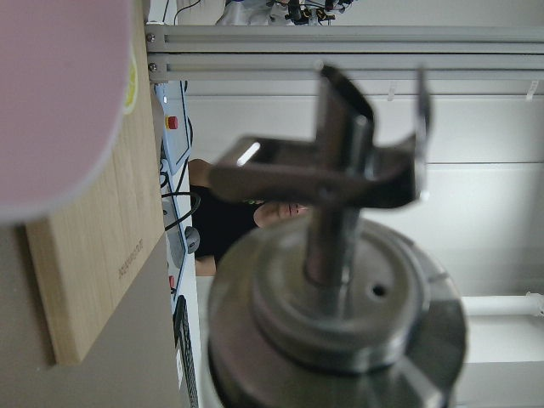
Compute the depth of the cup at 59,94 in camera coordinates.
Close to 5.9 cm.
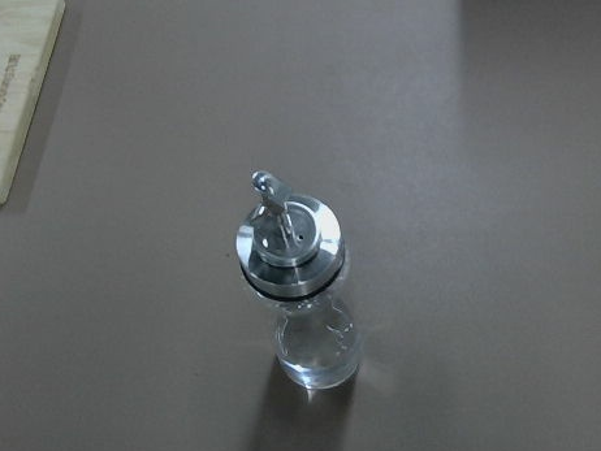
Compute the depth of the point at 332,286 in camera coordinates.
Close to 29.1 cm.
